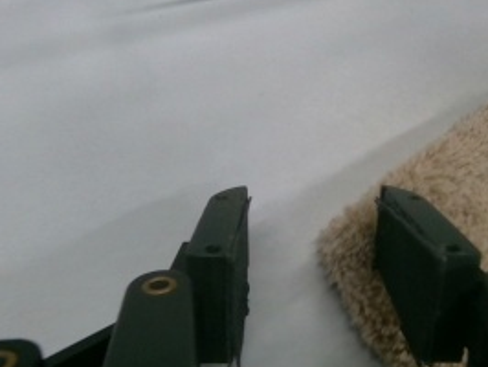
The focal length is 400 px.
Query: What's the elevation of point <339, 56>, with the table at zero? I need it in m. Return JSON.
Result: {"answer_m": 0.000}
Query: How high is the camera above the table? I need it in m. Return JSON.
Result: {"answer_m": 0.112}
